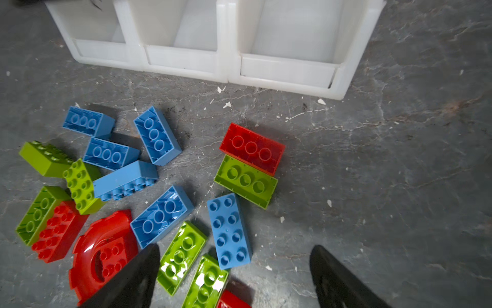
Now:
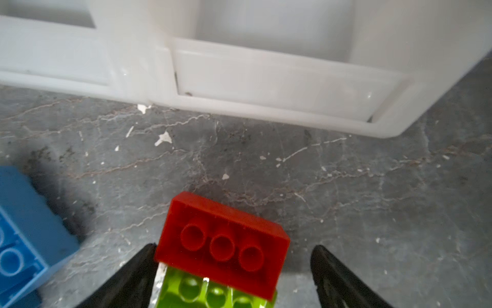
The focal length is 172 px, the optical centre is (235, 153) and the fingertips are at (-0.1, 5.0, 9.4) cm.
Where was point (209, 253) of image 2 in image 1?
[245, 150]
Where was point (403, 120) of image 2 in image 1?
[343, 85]
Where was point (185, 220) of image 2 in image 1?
[235, 133]
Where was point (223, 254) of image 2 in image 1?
[251, 151]
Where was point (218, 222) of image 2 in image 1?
[250, 135]
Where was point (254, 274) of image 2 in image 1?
[266, 164]
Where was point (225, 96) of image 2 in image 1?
[260, 76]
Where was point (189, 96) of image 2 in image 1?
[245, 76]
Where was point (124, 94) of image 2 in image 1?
[218, 76]
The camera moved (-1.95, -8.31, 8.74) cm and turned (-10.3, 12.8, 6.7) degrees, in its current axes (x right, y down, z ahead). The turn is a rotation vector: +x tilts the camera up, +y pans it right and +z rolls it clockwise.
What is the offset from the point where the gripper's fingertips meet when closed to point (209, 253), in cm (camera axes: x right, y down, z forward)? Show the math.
In image 1: (245, 150)
Lens distortion: small
With the camera's turn undone = (245, 150) rotated by (10.3, -12.8, -6.7) degrees = (204, 119)
Shift in y = 119 - 253 = -134 px
Pixels from centre = 119 - 153 = -34 px
Depth = (focal length * move down - pixels from centre * move ahead) / shift = (172 * (-8.31) - (-34) * 8.74) / (-134) = (-1429.32 - (-297.16)) / (-134) = -1132.16 / (-134) = 8.4 cm
Right of the camera: about -1.2 cm
Down from the camera: about 4.6 cm
Offset = (right, down, depth) - fingertips = (-1.2, 4.6, 8.4) - (-0.1, 5.0, 9.4) = (-1.1, -0.4, -1.0) cm
Is that point where the fingertips would close? yes
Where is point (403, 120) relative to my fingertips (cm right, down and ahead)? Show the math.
In image 1: (343, 85)
Lens distortion: small
With the camera's turn undone = (343, 85) rotated by (10.3, -12.8, -6.7) degrees = (293, 45)
Shift in x = 293 - 403 = -110 px
Pixels from centre = 293 - 235 = 58 px
Depth = (focal length * move right - pixels from centre * move ahead) / shift = (172 * (-1.95) - 58 * 8.74) / (-110) = (-335.4 - 506.92) / (-110) = -842.32 / (-110) = 7.7 cm
Right of the camera = (x - centre x) * depth / focal length = (403 - 235) * 7.7 / 172 = 7.5 cm
Down from the camera = (y - centre y) * depth / focal length = (120 - 153) * 7.7 / 172 = -1.5 cm
Offset = (right, down, depth) - fingertips = (7.5, -1.5, 7.7) - (-0.1, 5.0, 9.4) = (7.6, -6.5, -1.7) cm
Is that point where the fingertips would close? no
